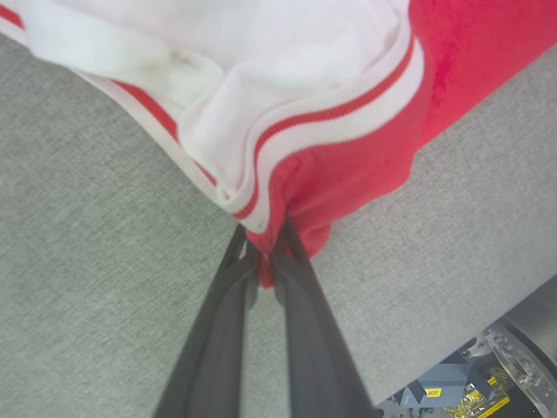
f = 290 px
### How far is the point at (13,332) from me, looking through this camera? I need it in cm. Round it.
13

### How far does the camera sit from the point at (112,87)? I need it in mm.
99

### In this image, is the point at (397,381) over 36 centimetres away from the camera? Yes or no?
no

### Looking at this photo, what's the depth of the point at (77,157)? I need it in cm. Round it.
11

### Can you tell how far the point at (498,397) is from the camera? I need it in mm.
488

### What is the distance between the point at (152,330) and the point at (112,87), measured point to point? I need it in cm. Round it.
11

